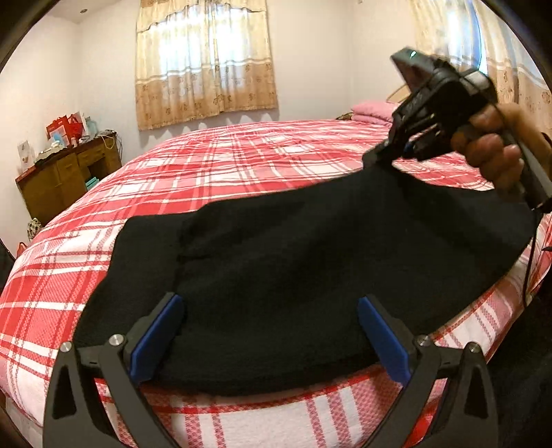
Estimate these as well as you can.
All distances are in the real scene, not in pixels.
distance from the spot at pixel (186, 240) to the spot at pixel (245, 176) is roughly twenty centimetres
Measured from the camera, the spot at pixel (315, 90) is one hundred ninety-six centimetres away.
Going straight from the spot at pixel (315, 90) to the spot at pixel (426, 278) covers two hundred fifty-three centimetres.
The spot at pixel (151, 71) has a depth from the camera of one hundred forty-four centimetres.
